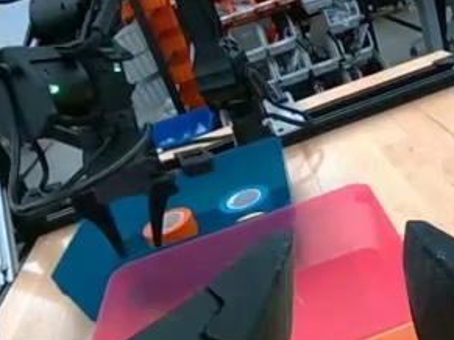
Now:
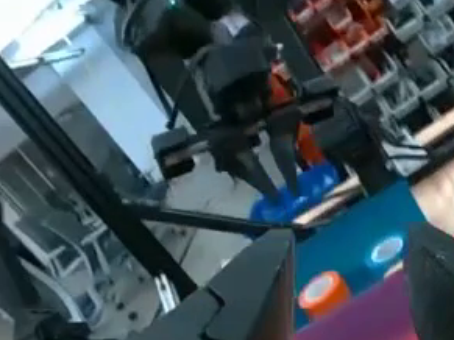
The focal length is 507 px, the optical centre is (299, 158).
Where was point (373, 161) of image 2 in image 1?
[250, 115]
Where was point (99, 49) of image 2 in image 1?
out of view
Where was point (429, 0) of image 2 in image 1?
out of view
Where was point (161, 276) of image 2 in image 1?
out of view
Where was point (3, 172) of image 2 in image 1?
out of view
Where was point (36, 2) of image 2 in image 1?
out of view
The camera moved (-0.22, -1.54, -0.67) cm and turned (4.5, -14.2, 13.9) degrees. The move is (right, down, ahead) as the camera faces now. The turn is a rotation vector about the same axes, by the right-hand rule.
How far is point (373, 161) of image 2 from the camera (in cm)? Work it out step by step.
Match in image 1: (250, 115)
Lens distortion: small
Without the rotation = (250, 115) rotated by (-4.5, 14.2, -13.9) degrees = (371, 152)
Shift in y = 152 - 161 = -9 px, too small to triangulate
Estimated depth: about 75.6 cm
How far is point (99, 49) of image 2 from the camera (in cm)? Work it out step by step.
Match in image 1: out of view, so can't triangulate
Estimated depth: about 462.1 cm
